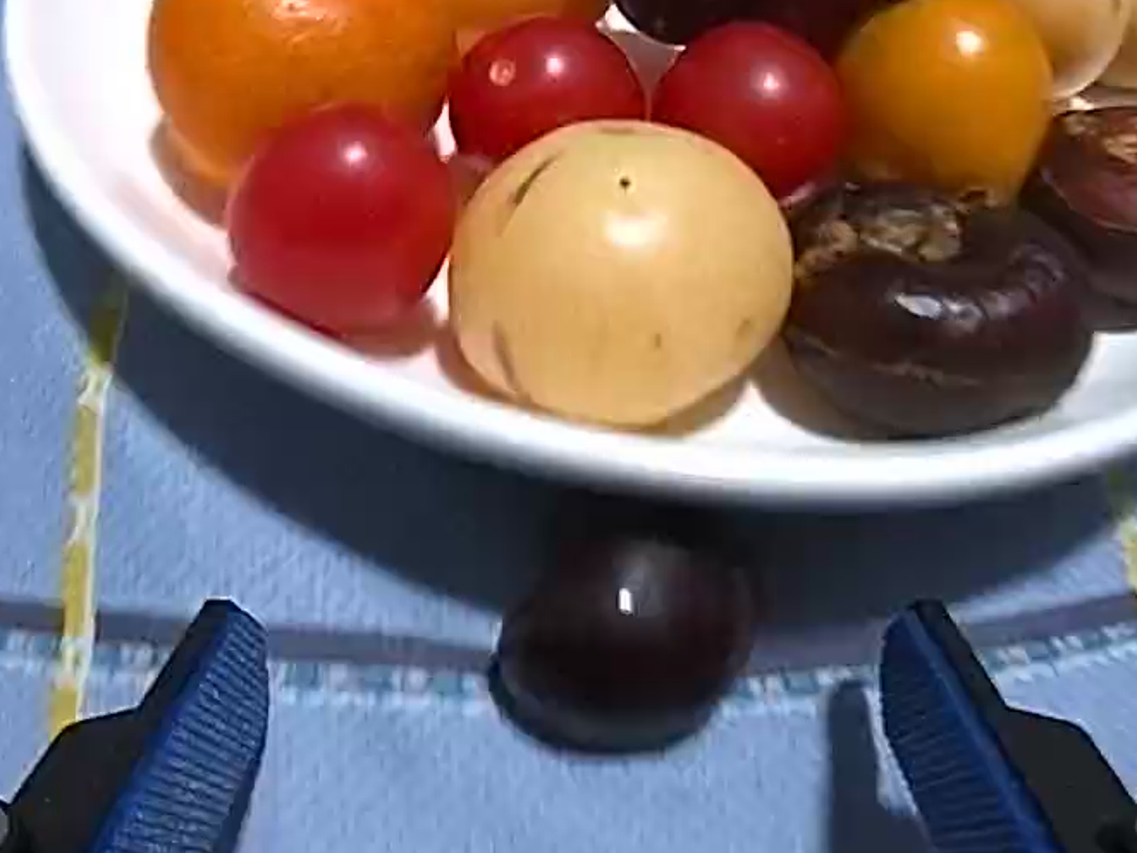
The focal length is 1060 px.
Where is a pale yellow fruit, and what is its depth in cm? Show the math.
Position in the image: (621, 274)
Endpoints: (454, 237), (785, 311)
Size in the image = sqrt((785 - 454)^2 + (311 - 237)^2) = 339 px
Physical size: about 4.1 cm
Depth = focal length * physical size / size in the image = 1060 * 4.1 / 339 = 12.8 cm
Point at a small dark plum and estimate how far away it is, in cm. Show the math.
Position in the image: (626, 637)
Endpoints: (503, 619), (740, 670)
Size in the image = sqrt((740 - 503)^2 + (670 - 619)^2) = 242 px
Physical size: about 2.8 cm
Depth = focal length * physical size / size in the image = 1060 * 2.8 / 242 = 12.3 cm
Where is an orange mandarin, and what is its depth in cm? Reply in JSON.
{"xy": [300, 36], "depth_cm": 13.7}
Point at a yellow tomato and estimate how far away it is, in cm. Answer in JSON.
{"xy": [948, 88], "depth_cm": 14.7}
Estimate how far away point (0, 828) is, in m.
0.071
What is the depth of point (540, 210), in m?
0.122
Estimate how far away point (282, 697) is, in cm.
12.6
